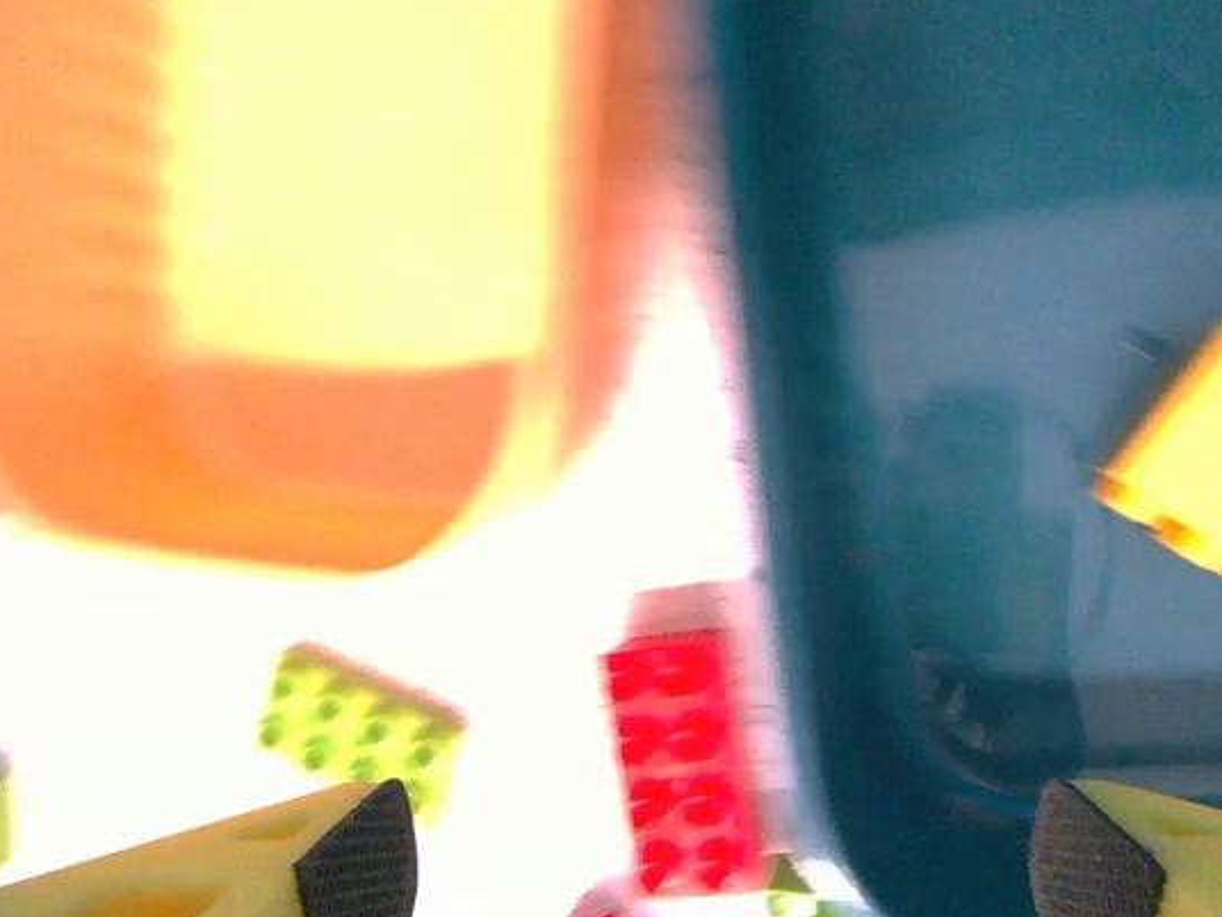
1. Jaw opening for the red lego at (685,758)?
About 3 cm.
2. How long is the red lego at (685,758) from one end to the other?
About 6 cm.
3. distance from the small green brick at (354,726) to the red lego at (685,758)?
About 10 cm.
